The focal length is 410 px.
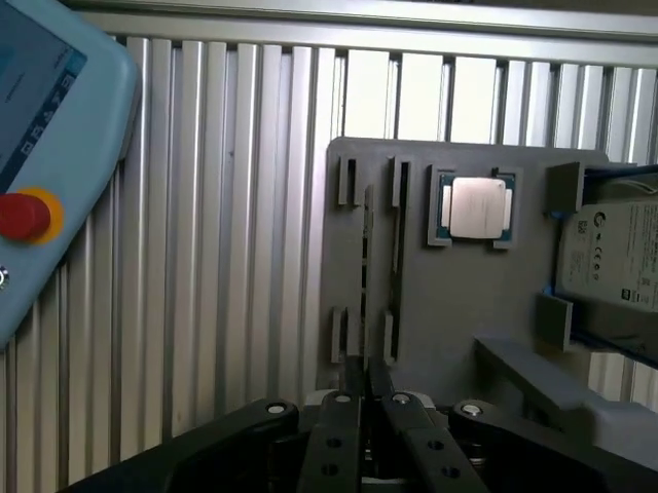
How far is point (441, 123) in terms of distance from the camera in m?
0.301

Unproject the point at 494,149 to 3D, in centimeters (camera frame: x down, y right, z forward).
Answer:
(-7.4, 12.1, 29.3)

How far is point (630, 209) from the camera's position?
22.6cm

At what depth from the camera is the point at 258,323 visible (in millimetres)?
305

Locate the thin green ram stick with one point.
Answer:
[365, 263]

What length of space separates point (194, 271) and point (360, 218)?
0.130 meters

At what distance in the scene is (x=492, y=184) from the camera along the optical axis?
27.9 centimetres

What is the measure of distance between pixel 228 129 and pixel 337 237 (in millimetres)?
115

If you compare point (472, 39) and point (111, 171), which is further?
point (472, 39)

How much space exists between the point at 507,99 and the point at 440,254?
4.97 inches

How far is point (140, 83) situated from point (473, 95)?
0.243 metres

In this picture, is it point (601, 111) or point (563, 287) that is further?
point (601, 111)

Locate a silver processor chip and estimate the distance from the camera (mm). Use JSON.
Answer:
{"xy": [476, 209], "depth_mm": 280}

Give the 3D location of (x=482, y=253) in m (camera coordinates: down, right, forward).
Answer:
(0.001, 0.114, 0.297)

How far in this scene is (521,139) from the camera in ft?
0.989

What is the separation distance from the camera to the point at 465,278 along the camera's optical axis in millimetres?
298

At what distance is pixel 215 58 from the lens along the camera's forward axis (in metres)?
0.294

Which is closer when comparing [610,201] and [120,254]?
[610,201]

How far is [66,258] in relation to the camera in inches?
11.83
